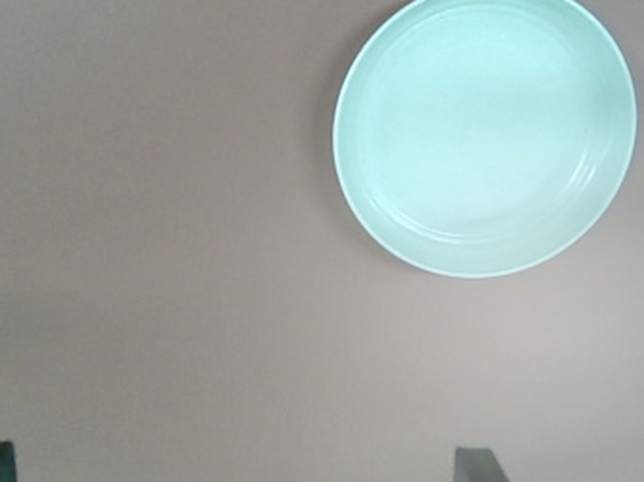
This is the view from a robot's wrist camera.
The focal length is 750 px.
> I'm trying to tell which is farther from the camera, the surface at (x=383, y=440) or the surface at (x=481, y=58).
The surface at (x=383, y=440).
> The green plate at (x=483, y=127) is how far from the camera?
Approximately 0.506 metres.
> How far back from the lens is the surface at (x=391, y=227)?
Approximately 0.514 metres.
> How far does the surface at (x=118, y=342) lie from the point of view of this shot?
Approximately 0.549 metres.
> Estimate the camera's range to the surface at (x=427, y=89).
Approximately 0.494 metres.
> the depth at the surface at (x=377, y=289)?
Approximately 0.546 metres.
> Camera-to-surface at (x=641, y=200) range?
Approximately 0.535 metres.
